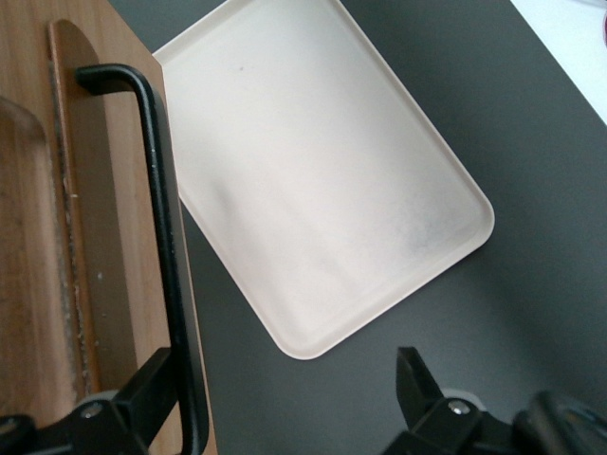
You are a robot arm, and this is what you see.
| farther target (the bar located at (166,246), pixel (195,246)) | Pixel (195,246). |
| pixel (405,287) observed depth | 39 centimetres. |
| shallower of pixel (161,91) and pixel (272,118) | Pixel (161,91). |
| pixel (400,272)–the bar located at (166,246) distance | 30 centimetres. |
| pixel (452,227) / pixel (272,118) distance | 23 centimetres. |
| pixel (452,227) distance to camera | 39 centimetres. |
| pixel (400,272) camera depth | 39 centimetres. |
